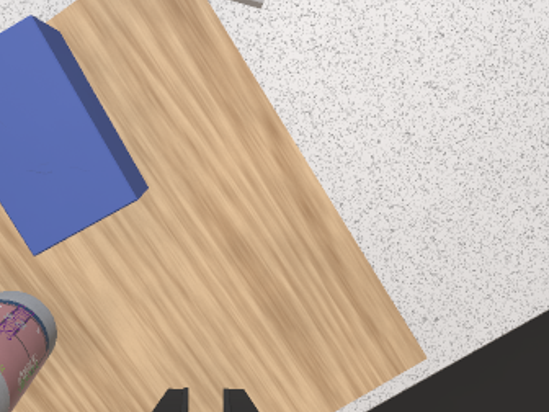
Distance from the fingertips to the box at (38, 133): 0.139m.
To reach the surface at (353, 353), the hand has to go right.
